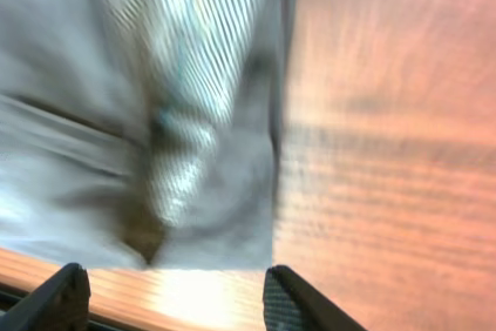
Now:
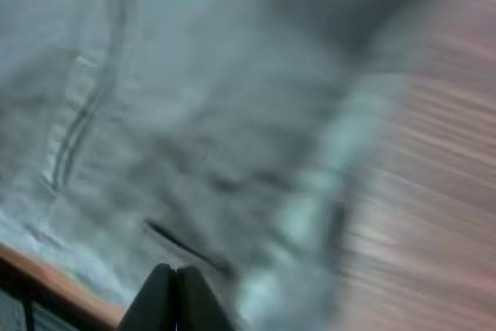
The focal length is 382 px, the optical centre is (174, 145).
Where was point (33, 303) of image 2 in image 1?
out of view
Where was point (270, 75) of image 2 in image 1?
out of view
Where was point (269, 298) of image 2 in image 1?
[194, 203]
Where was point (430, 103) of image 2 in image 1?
out of view
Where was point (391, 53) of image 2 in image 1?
out of view
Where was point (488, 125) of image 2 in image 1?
out of view
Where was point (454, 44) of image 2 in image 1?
out of view
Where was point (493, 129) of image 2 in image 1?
out of view
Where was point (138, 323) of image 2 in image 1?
on the gripper
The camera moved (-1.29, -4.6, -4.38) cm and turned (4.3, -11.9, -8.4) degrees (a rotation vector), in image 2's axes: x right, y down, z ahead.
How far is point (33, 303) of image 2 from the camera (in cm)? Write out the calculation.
Match in image 1: out of view, so can't triangulate
Depth by eye ~ 35.6 cm
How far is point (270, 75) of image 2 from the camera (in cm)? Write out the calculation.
Match in image 1: out of view, so can't triangulate
Depth by eye ~ 17.8 cm
